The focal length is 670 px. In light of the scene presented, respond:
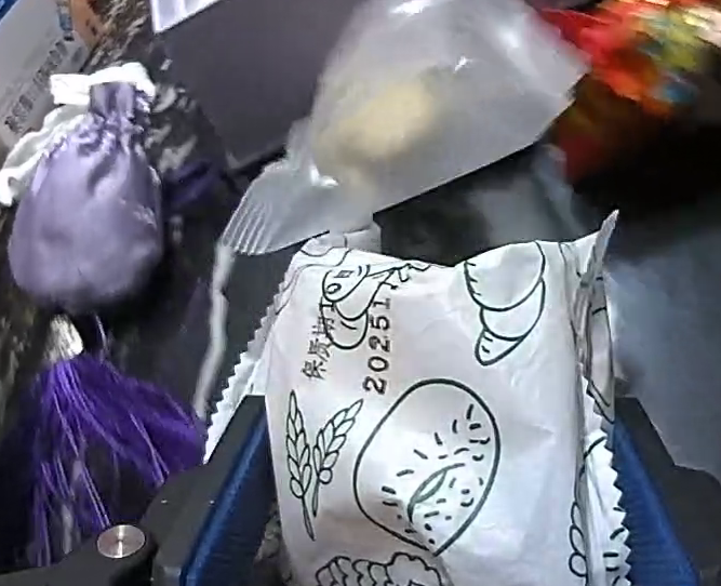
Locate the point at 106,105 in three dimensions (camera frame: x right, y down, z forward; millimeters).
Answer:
(-84, -59, 200)

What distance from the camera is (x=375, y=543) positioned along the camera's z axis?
0.096 metres

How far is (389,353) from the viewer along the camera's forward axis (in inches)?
4.01

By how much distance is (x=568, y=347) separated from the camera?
0.305 ft

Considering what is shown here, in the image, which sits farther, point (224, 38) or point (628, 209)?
point (224, 38)

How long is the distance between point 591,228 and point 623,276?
0.67 inches

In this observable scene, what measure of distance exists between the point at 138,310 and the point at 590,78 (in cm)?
14.9

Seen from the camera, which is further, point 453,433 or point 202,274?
point 202,274

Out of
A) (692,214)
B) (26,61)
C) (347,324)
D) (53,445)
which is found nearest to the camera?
(347,324)

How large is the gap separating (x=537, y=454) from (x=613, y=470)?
0.058ft

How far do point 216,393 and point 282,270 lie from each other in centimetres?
4.0

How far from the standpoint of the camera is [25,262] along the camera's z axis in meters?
0.198

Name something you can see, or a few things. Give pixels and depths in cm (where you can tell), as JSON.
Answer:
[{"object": "clear zip bag", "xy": [435, 98]}, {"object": "white printed packet", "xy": [455, 447], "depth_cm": 9.1}]

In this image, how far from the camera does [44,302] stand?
20.1cm

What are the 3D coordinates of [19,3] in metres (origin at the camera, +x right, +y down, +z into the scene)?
(-0.181, -0.142, 0.288)

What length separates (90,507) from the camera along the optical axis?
0.548ft

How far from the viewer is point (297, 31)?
195 millimetres

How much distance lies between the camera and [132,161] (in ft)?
0.649
